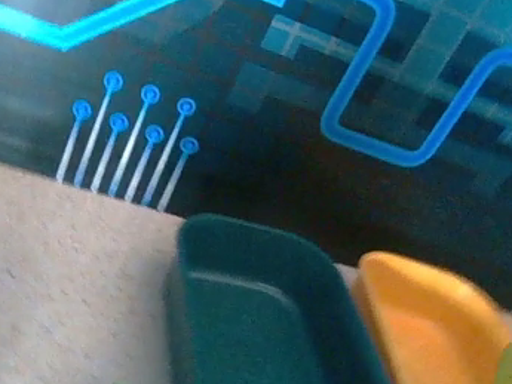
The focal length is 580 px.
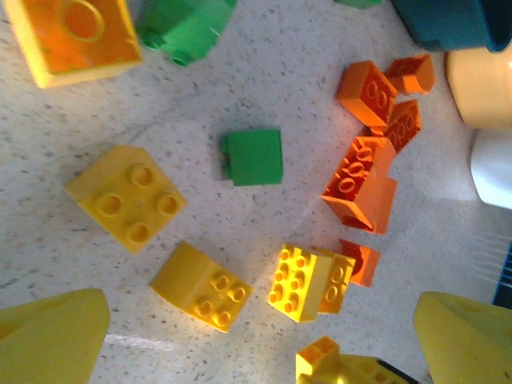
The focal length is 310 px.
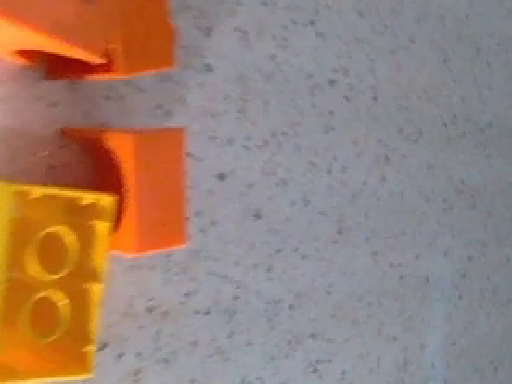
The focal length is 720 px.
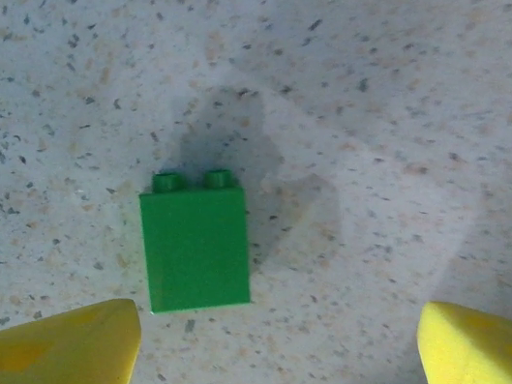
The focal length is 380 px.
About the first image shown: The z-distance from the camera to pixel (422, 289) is 63.5 cm.
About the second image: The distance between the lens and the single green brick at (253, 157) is 17.7 cm.
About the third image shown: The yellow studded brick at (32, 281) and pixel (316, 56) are 15.4 cm apart.
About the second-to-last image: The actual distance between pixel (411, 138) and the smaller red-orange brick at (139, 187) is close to 19.3 cm.
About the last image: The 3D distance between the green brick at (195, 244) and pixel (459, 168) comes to 10.0 cm.
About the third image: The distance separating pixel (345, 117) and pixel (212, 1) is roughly 8.8 cm.
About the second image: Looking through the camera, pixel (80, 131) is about 14.1 cm away.
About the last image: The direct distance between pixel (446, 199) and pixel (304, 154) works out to 5.8 cm.
